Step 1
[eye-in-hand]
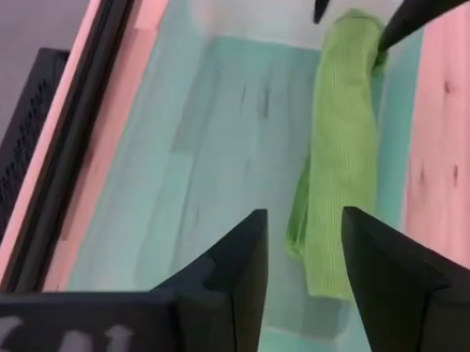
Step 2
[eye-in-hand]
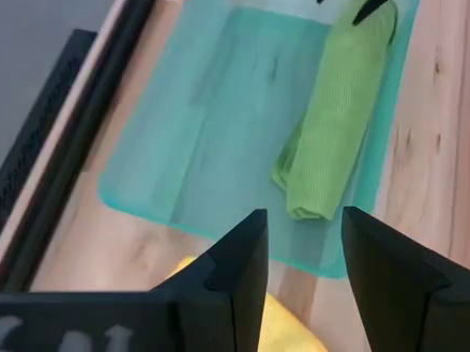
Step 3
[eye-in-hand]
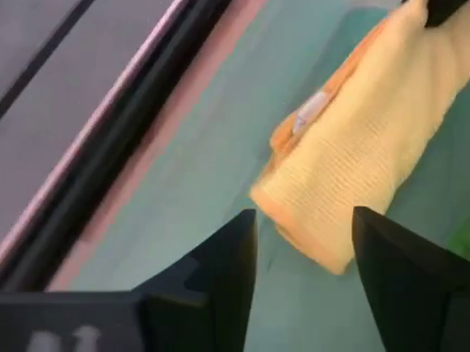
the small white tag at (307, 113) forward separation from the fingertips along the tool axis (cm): 4.5
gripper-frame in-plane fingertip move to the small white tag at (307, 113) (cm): 0.5 to the right, then 2.5 up
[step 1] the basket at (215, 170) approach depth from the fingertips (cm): 16.9
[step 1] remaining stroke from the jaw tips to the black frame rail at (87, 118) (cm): 19.3
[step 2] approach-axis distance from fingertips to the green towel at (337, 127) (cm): 16.0
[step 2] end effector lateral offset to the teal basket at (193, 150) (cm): 8.1 to the left
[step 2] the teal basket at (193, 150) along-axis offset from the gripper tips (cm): 20.2
